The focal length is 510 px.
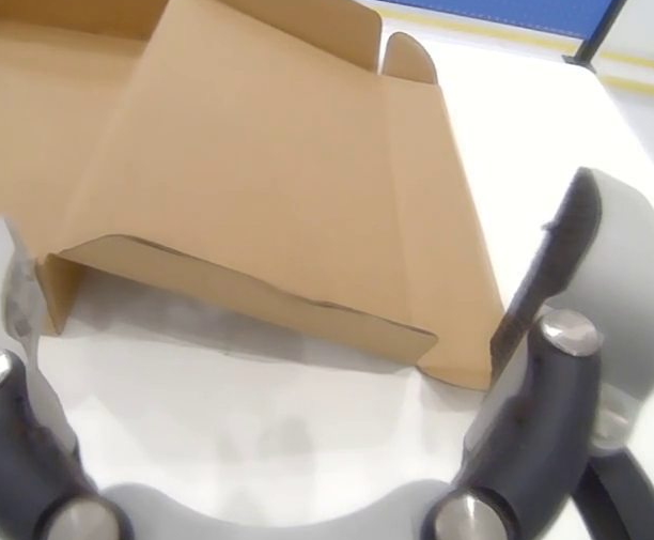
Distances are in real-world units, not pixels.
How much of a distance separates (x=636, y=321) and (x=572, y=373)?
1.5cm

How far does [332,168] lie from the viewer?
36.9cm

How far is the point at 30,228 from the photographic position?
0.311 m

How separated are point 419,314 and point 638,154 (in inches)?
13.33

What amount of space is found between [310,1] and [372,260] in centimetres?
26.3

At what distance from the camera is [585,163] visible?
483 millimetres

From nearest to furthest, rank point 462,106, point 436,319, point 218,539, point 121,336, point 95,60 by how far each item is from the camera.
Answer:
point 218,539 < point 121,336 < point 436,319 < point 95,60 < point 462,106

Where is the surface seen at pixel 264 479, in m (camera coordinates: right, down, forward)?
(-0.033, 0.101, 0.262)

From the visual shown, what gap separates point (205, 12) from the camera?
40.3 centimetres

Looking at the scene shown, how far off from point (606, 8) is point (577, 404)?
287.8cm

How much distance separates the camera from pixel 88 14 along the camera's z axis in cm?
43.4

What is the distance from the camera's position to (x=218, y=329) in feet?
0.990

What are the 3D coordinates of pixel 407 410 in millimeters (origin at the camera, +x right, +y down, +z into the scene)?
(41, 76, 300)

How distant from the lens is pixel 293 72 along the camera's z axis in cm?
41.6

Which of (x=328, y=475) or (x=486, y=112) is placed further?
(x=486, y=112)

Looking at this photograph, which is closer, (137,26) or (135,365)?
(135,365)

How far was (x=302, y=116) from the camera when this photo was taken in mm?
386

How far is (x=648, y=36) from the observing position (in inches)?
97.56

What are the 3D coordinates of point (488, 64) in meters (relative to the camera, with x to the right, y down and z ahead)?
(0.178, -0.228, 0.561)

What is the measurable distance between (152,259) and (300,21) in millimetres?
322

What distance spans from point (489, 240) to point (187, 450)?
25.8 cm

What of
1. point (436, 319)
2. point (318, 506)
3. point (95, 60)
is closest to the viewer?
point (318, 506)

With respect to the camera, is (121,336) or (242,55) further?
(242,55)
